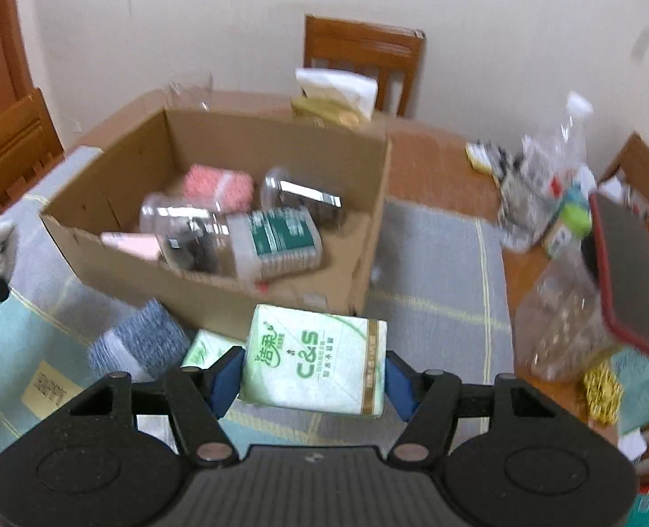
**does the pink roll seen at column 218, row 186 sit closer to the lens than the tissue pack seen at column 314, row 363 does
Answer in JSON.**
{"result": false}

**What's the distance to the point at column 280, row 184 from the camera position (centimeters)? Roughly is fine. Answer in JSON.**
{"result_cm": 36}

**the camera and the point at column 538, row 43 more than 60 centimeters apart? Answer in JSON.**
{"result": true}

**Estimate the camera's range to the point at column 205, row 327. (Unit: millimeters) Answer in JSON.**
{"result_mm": 253}

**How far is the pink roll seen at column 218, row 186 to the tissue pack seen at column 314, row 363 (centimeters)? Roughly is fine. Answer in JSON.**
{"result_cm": 30}

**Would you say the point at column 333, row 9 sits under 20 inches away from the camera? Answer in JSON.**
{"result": false}

